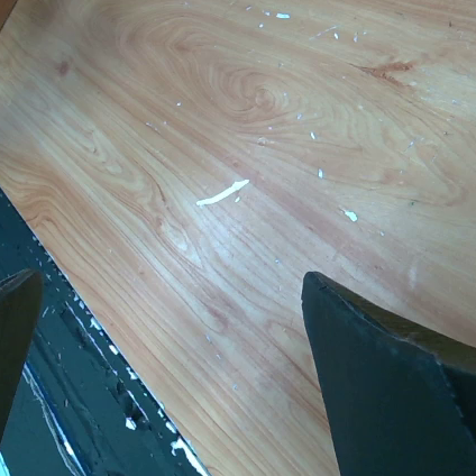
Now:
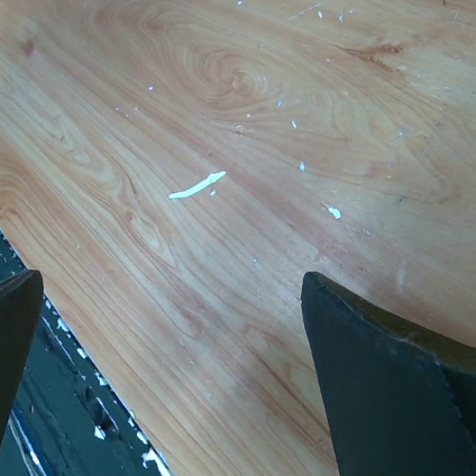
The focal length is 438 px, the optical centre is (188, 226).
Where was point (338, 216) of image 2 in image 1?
[354, 219]
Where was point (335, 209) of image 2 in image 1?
[351, 212]
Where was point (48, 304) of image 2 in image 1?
[82, 305]
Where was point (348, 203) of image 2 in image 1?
[363, 207]
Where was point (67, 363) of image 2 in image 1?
[100, 359]
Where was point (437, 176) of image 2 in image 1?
[445, 181]
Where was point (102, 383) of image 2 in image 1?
[133, 377]
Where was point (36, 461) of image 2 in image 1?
[70, 452]
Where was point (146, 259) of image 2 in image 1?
[175, 262]
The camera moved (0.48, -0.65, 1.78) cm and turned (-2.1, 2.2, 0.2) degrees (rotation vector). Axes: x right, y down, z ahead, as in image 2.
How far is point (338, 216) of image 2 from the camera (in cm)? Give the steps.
Match in image 1: (354, 219)
Lens distortion: small
Without the rotation = (354, 219) rotated by (2.1, -2.2, -0.2) degrees = (335, 203)
Parallax in y = 203 - 216 = -13 px
Pixels from centre = 203 - 226 = -23 px
Depth = (focal length * move down - pixels from centre * move ahead) / parallax = (438 * (-0.65) - (-23) * 1.78) / (-13) = (-284.7 - (-40.94)) / (-13) = -243.76 / (-13) = 18.8 cm
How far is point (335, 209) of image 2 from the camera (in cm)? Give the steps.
Match in image 1: (351, 212)
Lens distortion: small
Without the rotation = (351, 212) rotated by (2.1, -2.2, -0.2) degrees = (332, 196)
Parallax in y = 196 - 209 = -13 px
Pixels from centre = 196 - 226 = -30 px
Depth = (focal length * move down - pixels from centre * move ahead) / parallax = (438 * (-0.65) - (-30) * 1.78) / (-13) = (-284.7 - (-53.4)) / (-13) = -231.3 / (-13) = 17.8 cm
